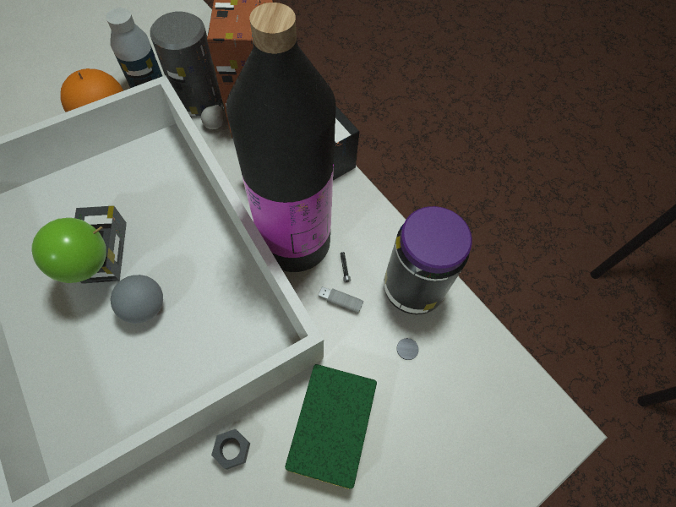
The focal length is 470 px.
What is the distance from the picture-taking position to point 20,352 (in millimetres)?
514

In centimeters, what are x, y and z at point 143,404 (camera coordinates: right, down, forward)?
(-20.3, 15.7, 49.5)

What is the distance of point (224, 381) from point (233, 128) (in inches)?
10.80

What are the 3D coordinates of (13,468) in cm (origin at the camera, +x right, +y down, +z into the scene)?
(-28.3, 18.8, 41.5)

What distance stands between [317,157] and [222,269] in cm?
23.4

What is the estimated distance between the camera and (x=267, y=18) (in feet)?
1.022

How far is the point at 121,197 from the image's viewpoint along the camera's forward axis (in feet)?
1.987

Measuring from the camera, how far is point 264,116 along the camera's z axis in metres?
0.349

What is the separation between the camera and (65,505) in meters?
0.442

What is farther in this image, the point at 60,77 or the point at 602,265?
the point at 602,265

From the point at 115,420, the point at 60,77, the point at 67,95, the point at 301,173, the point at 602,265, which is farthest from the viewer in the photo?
the point at 602,265

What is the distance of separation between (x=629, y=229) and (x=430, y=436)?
1.378 meters

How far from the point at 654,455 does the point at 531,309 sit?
47.1cm

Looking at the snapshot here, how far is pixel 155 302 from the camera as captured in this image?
1.663ft

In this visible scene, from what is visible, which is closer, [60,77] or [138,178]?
[138,178]

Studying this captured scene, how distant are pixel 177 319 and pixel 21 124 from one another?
1.244ft

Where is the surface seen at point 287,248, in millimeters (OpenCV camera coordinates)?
(-55, -5, 515)

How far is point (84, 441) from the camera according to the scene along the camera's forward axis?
0.477m

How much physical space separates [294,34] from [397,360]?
35.2cm

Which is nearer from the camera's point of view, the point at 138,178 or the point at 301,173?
the point at 301,173

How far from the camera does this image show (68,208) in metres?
0.596

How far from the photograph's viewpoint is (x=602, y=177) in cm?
163.1

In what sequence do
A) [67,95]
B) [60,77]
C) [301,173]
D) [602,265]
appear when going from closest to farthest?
[301,173] < [67,95] < [60,77] < [602,265]
